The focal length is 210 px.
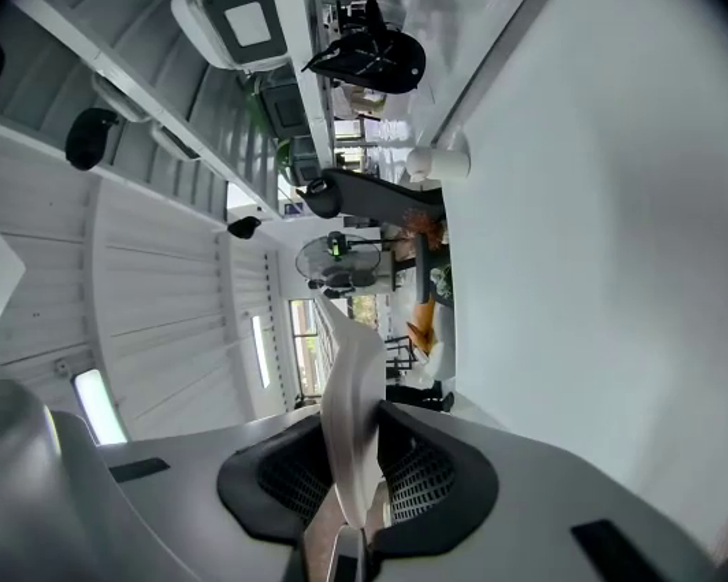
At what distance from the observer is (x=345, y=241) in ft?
5.65

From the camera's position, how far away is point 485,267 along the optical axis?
15.41 inches

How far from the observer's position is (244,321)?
3234 millimetres

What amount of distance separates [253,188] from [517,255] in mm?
1157

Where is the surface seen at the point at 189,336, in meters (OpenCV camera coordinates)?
(-2.017, 0.493, 1.921)

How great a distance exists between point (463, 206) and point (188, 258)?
9.308 feet

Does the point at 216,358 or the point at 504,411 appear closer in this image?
the point at 504,411

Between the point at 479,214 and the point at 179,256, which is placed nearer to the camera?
the point at 479,214

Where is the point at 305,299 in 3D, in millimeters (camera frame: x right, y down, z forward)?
(-1301, 177, 4518)

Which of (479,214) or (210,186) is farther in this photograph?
(210,186)

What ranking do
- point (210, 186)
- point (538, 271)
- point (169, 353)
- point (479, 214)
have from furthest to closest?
point (169, 353), point (210, 186), point (479, 214), point (538, 271)

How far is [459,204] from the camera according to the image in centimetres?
46.2

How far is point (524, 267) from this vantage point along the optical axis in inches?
11.15

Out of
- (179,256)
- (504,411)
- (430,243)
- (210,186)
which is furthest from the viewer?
(179,256)

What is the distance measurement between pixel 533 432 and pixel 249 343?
3613 millimetres

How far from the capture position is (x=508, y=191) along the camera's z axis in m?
0.30

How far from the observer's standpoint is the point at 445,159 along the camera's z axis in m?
0.39

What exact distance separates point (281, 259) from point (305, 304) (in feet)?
3.87

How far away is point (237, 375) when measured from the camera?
265.2 cm

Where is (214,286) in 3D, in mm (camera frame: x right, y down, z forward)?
(-2101, -85, 2525)

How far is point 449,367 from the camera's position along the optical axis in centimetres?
165.8

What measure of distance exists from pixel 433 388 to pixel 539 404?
85.25 inches

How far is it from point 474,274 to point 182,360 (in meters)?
2.70
